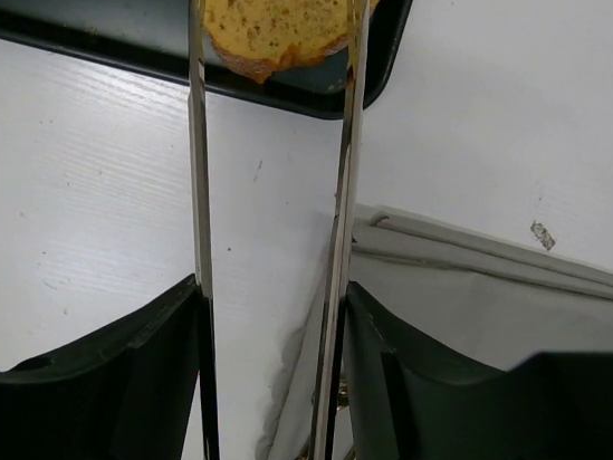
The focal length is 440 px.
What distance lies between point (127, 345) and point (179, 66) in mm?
232

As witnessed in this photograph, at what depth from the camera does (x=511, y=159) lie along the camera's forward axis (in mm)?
338

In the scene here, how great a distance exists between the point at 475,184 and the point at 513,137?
1.70 inches

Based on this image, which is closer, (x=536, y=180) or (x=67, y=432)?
(x=67, y=432)

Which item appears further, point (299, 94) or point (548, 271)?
point (548, 271)

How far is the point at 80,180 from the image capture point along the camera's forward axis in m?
0.299

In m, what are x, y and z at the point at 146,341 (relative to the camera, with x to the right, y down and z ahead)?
(-0.033, 0.023, 0.090)

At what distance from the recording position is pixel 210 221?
32.1 cm

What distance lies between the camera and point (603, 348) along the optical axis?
403 mm

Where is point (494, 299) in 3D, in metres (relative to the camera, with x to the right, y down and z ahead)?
(0.155, 0.058, 0.367)

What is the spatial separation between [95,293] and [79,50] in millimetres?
173

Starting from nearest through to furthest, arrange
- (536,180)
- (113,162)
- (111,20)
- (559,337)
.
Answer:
(111,20)
(113,162)
(536,180)
(559,337)

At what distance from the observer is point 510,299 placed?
1.208ft

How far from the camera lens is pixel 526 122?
12.98 inches

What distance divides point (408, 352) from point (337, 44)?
229 millimetres

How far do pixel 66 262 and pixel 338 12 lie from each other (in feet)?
0.836

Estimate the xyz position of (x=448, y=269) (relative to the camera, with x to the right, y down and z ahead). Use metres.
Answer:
(0.112, 0.031, 0.351)

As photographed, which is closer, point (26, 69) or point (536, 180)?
point (26, 69)

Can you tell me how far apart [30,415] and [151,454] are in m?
0.050

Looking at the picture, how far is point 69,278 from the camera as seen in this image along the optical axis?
1.051 feet

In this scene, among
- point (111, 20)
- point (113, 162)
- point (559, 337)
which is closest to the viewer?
point (111, 20)

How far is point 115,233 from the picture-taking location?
31.4cm

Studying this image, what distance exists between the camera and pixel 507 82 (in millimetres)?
318
